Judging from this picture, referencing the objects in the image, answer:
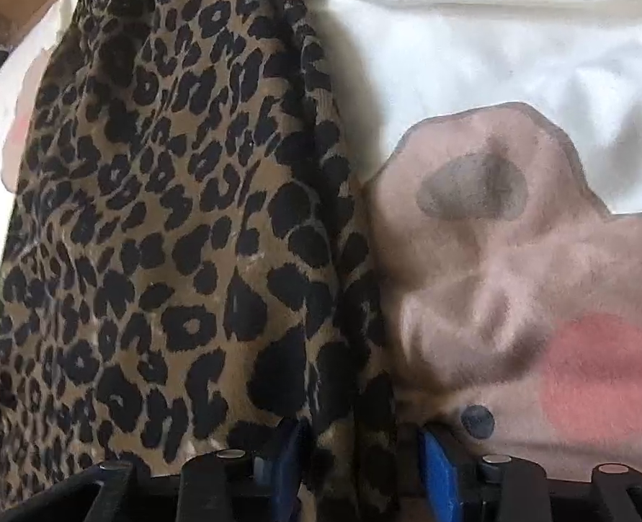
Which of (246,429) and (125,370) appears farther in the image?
(125,370)

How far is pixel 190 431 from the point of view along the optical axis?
180 mm

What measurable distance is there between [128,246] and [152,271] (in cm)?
2.3

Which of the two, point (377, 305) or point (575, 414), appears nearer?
point (575, 414)

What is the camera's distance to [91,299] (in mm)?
244

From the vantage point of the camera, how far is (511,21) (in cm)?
16.5

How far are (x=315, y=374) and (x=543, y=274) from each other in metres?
0.07

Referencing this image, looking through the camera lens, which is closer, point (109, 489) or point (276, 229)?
point (109, 489)

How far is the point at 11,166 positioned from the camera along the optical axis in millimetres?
450

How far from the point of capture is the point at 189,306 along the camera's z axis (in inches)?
7.88

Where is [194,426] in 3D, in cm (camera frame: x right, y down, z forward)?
(-4.5, 5.7, 17.9)

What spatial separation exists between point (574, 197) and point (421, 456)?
0.276 feet

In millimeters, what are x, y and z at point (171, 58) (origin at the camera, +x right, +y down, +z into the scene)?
(-84, -113, 274)

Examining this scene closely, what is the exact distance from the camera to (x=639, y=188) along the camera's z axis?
0.13 m

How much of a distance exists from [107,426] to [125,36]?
0.23m

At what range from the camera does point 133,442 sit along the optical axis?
200mm

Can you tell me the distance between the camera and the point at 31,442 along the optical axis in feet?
0.88

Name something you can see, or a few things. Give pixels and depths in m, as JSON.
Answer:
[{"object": "brown leopard-print fabric garment", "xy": [174, 219], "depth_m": 0.226}]
